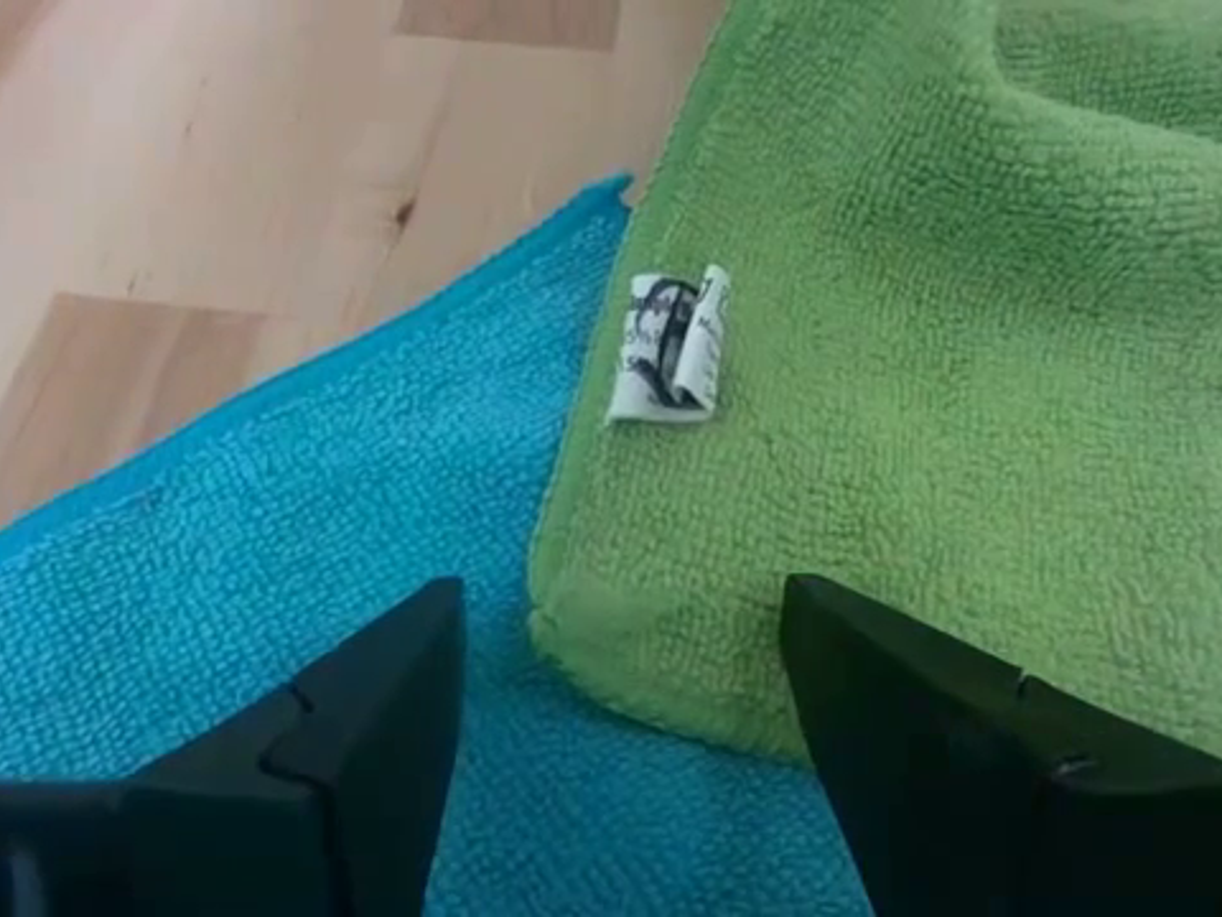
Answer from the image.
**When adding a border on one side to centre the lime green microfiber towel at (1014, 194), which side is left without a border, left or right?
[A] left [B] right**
A

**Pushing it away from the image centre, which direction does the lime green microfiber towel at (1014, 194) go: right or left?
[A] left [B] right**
B

